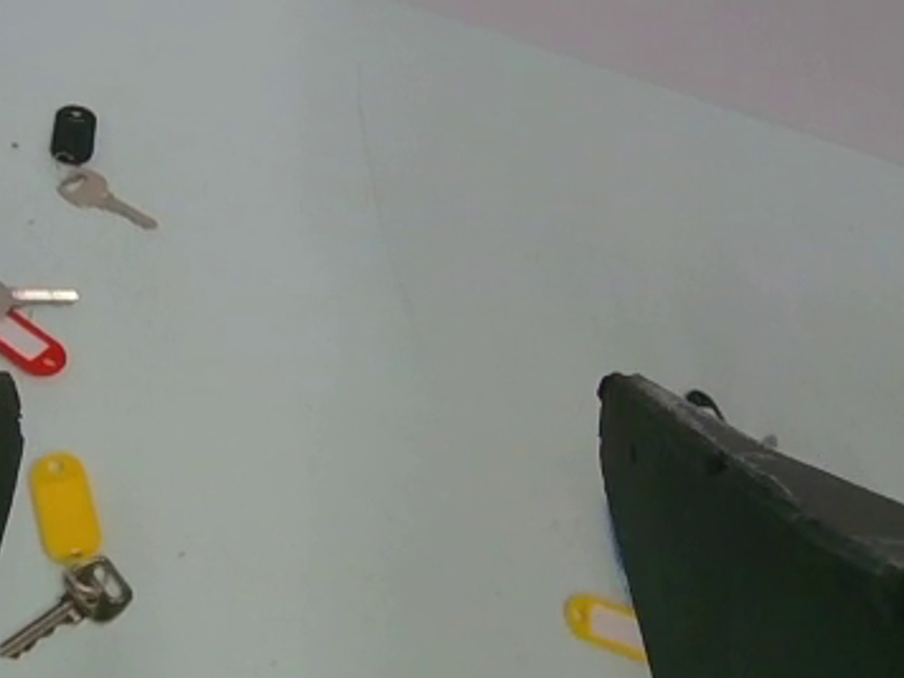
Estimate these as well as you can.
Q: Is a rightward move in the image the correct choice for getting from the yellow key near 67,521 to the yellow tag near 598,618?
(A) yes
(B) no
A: (A)
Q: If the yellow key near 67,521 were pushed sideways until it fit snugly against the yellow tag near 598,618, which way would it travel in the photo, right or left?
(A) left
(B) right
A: (B)
